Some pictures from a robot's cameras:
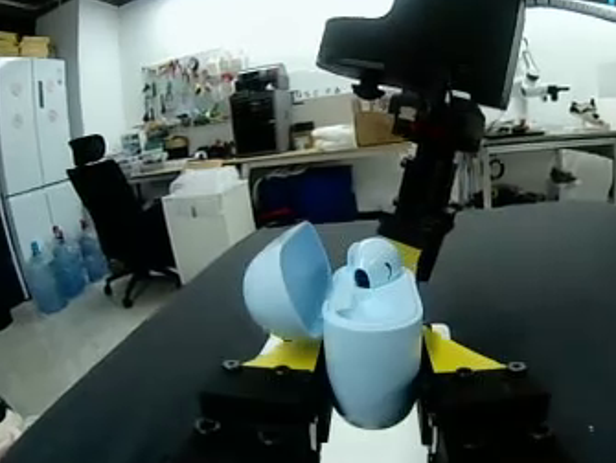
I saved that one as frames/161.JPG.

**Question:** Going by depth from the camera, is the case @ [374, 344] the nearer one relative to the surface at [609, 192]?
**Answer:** yes

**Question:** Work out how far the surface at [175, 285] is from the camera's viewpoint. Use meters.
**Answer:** Its depth is about 2.62 m.

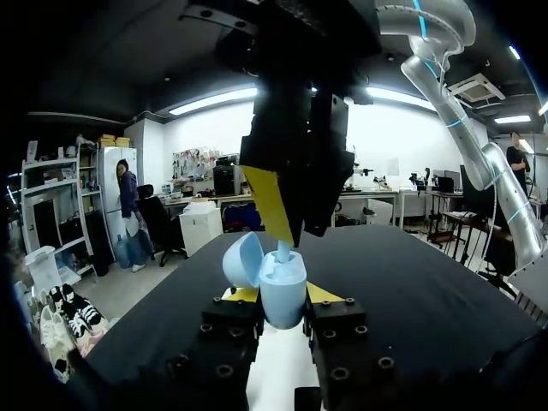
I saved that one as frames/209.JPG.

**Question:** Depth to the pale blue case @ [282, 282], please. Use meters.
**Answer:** It's roughly 0.08 m from the lens.

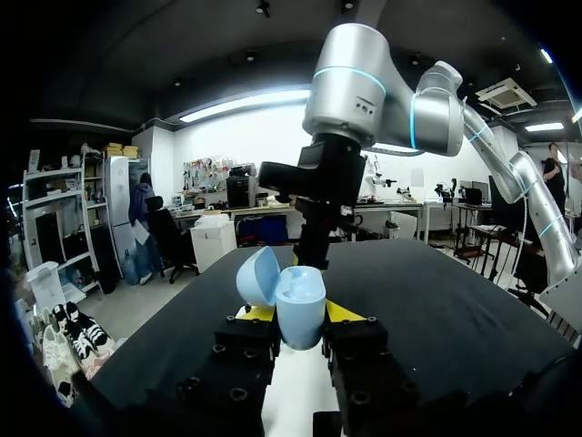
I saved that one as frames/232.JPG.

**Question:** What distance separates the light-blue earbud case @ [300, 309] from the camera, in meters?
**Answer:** 0.09 m or so.

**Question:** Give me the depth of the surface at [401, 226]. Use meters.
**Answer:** I'd say 2.75 m.

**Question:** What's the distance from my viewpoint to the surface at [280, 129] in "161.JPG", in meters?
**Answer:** The surface at [280, 129] in "161.JPG" sits about 2.76 m away.

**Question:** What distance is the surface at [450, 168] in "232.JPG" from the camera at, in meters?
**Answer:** That's 2.65 m.

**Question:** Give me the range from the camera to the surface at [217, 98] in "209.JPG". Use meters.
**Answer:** Estimated at 2.38 m.

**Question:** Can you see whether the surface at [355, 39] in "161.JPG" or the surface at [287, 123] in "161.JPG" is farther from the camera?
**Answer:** The surface at [287, 123] in "161.JPG".

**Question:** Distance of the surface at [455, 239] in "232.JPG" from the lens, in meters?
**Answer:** It's 2.77 m away.

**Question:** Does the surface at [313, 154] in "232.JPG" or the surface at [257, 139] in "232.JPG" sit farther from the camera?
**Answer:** The surface at [257, 139] in "232.JPG" is further away.

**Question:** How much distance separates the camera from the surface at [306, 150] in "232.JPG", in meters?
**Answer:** Maybe 0.22 m.

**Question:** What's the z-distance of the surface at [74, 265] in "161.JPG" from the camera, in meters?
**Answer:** Roughly 2.57 m from the viewpoint.

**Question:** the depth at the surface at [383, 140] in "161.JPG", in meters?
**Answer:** 2.43 m.

